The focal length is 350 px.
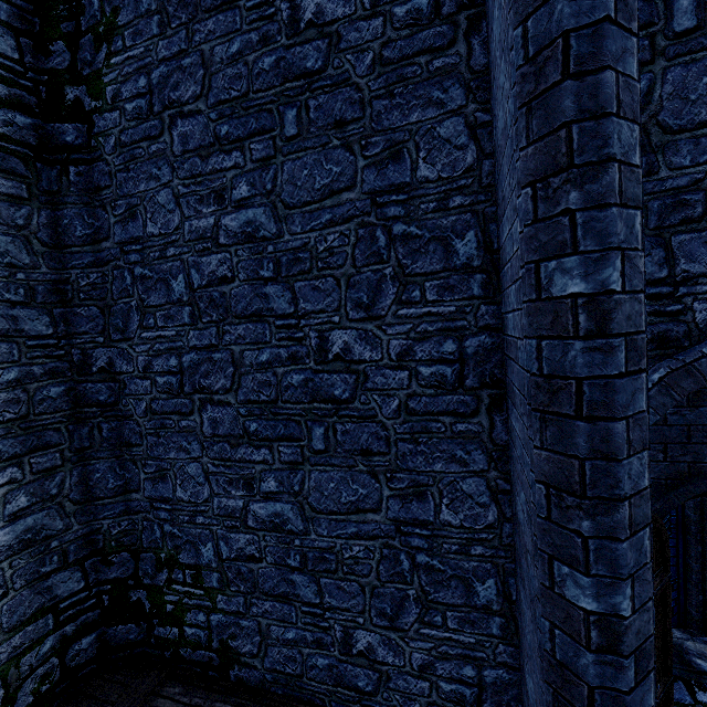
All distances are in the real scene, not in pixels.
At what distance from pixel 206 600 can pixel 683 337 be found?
20.2 ft

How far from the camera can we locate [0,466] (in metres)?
4.20

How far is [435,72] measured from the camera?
11.1 feet

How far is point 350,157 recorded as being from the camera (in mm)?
3699

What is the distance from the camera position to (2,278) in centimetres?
432

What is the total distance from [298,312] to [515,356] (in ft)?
7.74

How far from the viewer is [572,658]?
1.77 metres

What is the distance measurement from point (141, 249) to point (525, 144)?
4.66m

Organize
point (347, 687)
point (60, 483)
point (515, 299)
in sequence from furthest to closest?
point (60, 483) → point (347, 687) → point (515, 299)

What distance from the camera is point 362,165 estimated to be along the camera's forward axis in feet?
12.0

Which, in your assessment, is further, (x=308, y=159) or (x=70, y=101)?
(x=70, y=101)

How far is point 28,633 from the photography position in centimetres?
437

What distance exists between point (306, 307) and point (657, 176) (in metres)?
3.37

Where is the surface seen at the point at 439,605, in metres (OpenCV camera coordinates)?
(0.92, 2.71, 3.79)

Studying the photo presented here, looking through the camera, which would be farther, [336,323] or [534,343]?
[336,323]

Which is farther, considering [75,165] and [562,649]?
[75,165]

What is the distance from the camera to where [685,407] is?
11.6ft

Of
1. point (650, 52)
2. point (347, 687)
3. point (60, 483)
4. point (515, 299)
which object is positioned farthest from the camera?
point (60, 483)

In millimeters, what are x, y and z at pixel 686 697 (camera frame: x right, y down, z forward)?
(3912, 4042, 4152)

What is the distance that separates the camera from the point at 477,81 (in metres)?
3.28

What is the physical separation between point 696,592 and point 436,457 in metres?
5.47

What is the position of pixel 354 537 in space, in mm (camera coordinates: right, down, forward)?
(6, 2098, 4031)

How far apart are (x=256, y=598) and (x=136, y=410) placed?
9.69 ft
